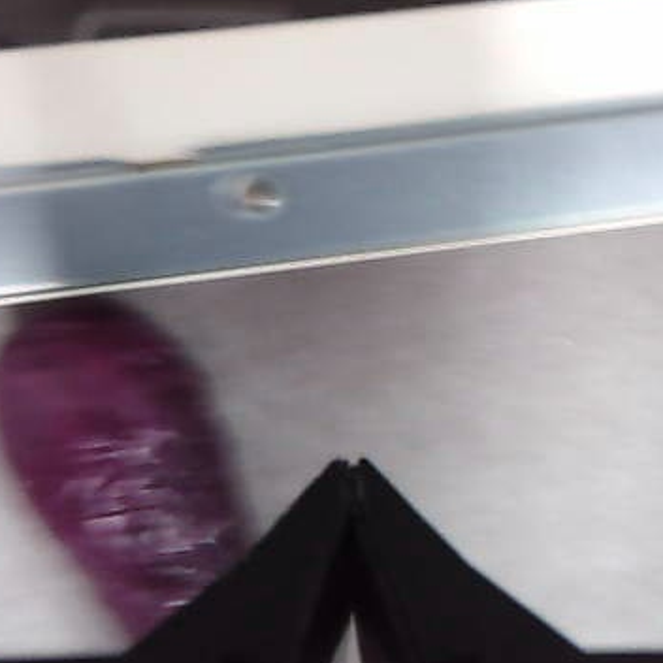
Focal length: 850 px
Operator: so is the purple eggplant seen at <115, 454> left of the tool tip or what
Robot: yes
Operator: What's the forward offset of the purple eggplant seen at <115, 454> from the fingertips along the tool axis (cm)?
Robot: 5.1 cm
